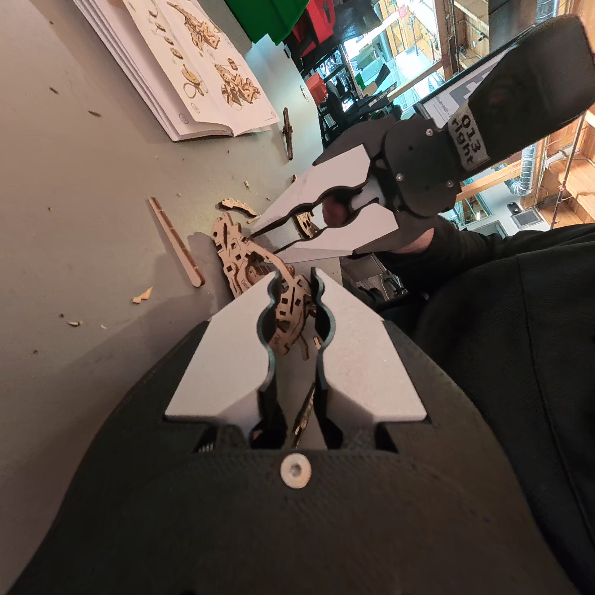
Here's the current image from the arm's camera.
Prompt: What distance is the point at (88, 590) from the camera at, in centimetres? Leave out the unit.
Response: 3.6

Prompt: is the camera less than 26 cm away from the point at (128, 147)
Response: Yes

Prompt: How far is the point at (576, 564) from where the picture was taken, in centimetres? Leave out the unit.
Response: 14.0

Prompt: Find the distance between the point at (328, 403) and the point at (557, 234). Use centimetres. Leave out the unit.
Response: 40.4

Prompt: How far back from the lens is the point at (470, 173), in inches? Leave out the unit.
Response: 7.1

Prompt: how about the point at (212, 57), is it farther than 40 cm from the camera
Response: No

